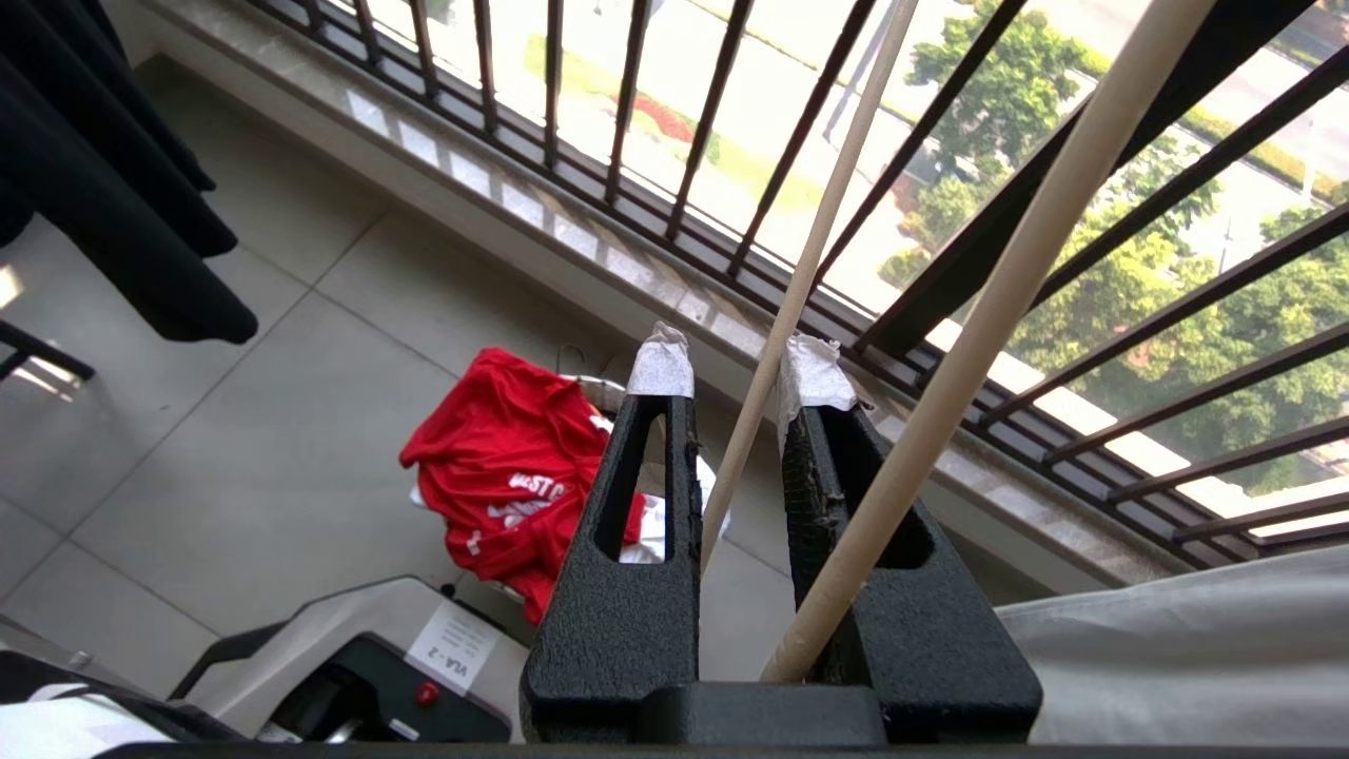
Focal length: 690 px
### Verify: width of the small label at (456, 639) > 0.057m? Answer yes or no.
Yes.

